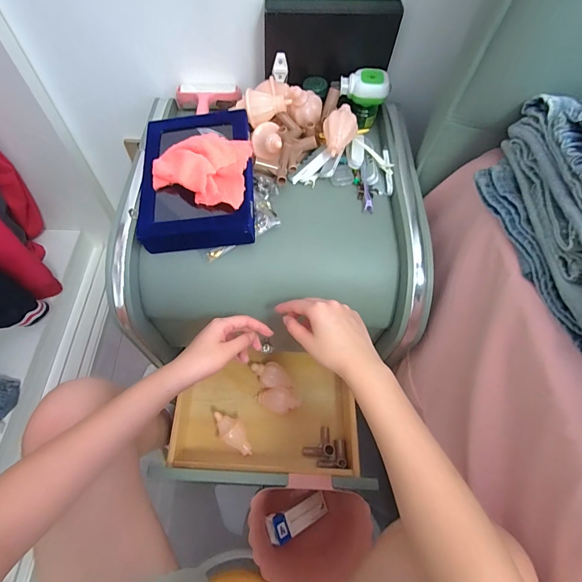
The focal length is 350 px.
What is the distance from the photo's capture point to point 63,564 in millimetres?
390

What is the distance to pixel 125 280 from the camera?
479 mm

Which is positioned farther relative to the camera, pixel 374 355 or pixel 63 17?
pixel 63 17

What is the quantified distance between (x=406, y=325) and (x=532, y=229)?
187mm

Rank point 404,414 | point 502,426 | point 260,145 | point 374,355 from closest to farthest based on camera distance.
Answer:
point 404,414 < point 374,355 < point 502,426 < point 260,145

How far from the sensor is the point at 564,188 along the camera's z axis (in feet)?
1.155

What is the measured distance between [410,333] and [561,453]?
20.8cm

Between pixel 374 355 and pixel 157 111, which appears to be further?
pixel 157 111

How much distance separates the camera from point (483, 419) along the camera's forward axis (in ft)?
1.403

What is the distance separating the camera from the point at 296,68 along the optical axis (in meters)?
0.568

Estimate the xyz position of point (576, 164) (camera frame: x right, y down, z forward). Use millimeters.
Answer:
(261, -117, 338)

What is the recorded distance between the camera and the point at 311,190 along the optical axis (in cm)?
54.8

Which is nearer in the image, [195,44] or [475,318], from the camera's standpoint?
[475,318]

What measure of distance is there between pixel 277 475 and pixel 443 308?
1.221ft

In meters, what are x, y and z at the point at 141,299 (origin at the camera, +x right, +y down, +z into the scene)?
(-0.228, 0.012, 0.510)

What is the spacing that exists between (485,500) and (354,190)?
440 millimetres

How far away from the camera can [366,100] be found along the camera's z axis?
0.577 meters

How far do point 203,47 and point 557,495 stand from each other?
779mm

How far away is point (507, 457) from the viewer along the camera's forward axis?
0.406 meters

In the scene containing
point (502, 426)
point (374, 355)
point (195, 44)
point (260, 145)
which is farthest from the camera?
point (195, 44)

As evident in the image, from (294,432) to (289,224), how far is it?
417mm

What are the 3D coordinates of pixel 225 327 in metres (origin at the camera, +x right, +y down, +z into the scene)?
(-0.082, 0.044, 0.423)

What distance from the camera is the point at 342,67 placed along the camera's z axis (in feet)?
1.841
